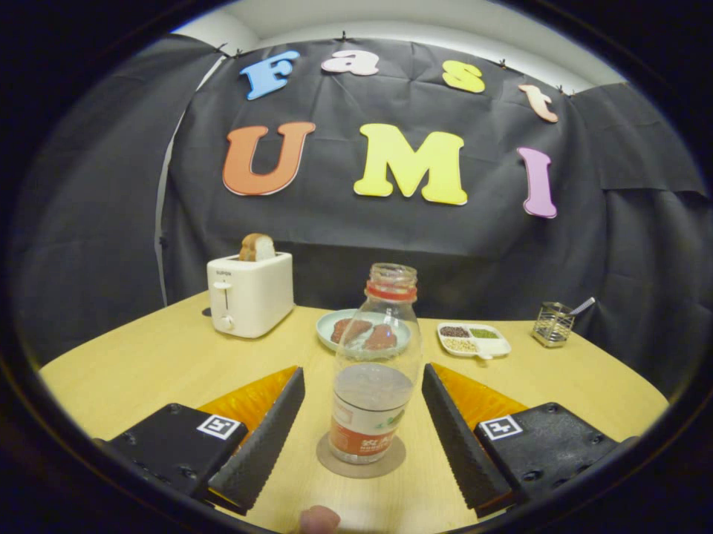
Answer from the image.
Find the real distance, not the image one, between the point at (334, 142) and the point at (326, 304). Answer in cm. 57.1 cm
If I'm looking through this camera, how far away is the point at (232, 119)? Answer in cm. 66.0 cm
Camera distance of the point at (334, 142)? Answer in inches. 26.2 in
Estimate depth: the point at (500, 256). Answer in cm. 67.9 cm
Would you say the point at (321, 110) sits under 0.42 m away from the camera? no
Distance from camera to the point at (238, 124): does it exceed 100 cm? no
